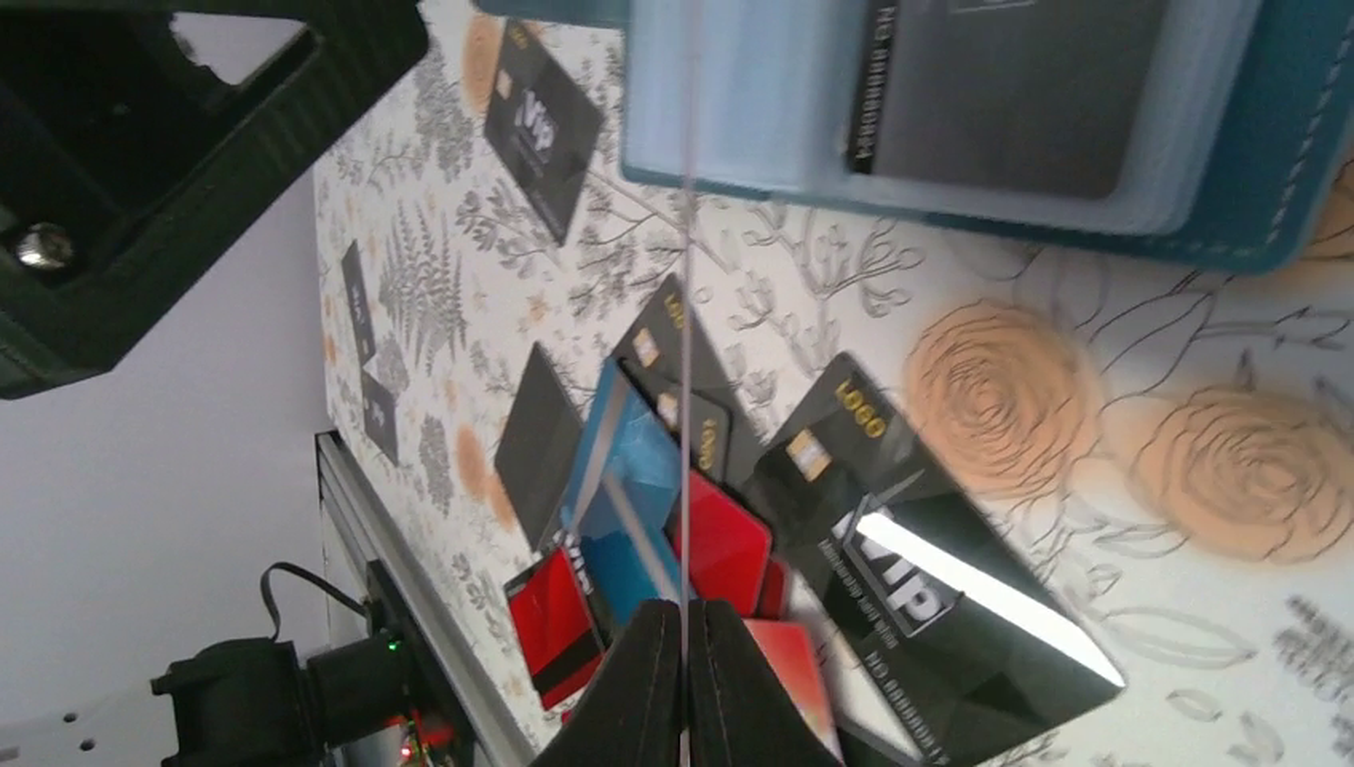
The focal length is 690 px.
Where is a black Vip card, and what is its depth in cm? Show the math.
Location: (355, 283)
Opposite edges: (348, 251), (367, 359)
Span in the image = √((367 − 348)² + (359 − 251)²) = 110 px
Real span ≈ 8.4 cm
Distance = focal length × real span / span in the image = 690 × 8.4 / 110 = 52.7 cm
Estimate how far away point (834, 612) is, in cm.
17.2
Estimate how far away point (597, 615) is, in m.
0.270
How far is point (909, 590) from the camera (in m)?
0.154
